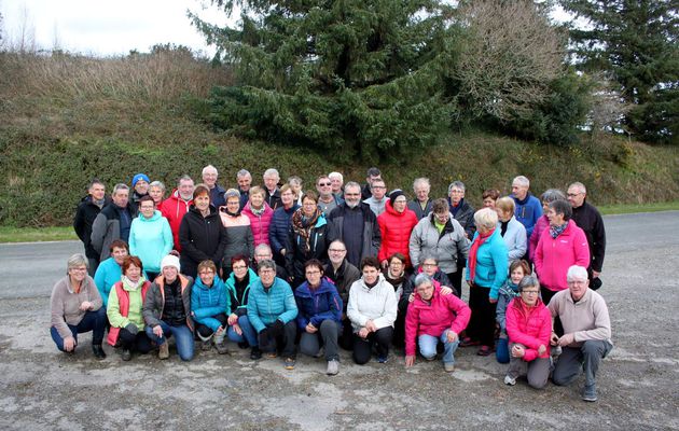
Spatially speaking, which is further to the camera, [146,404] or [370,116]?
[370,116]

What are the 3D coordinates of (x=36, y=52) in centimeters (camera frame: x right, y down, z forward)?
(-1281, -689, 2122)

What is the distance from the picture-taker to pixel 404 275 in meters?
6.46

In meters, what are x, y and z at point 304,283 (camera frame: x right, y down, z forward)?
(-0.42, 0.81, 5.97)

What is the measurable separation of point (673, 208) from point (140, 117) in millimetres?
22832

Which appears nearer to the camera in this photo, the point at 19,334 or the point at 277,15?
the point at 19,334

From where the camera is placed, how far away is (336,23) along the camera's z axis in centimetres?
1562

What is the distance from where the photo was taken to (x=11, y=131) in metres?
15.8

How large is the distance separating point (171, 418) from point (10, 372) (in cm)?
222

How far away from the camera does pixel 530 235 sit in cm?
661

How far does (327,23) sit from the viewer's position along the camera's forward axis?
15.8m

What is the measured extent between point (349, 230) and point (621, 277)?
6.10 metres

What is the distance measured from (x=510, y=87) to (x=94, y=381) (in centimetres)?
2104

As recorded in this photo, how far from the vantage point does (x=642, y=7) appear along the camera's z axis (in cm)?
2748

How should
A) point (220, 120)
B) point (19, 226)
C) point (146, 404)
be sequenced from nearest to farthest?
1. point (146, 404)
2. point (19, 226)
3. point (220, 120)

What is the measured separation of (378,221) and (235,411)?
319 centimetres

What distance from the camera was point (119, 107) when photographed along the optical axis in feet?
61.4

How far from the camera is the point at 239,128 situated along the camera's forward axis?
17328 mm

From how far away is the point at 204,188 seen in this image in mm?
6434

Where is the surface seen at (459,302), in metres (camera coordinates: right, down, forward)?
(1.37, 0.99, 5.72)

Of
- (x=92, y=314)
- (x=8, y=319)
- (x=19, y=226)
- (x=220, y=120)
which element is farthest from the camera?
(x=220, y=120)

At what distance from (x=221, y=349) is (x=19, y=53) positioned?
67.3 ft

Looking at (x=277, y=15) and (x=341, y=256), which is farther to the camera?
(x=277, y=15)
